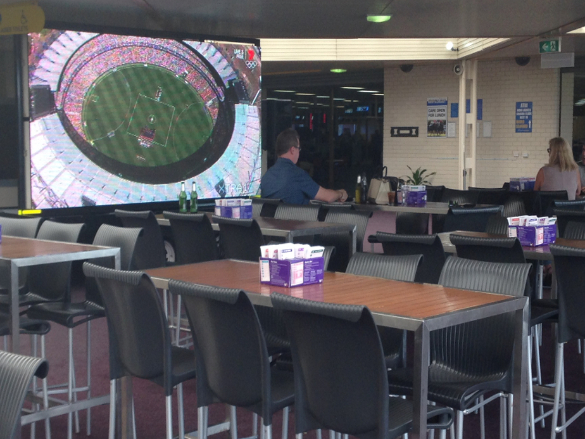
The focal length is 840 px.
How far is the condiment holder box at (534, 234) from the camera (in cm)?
439.1
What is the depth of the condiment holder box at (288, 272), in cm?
344.1
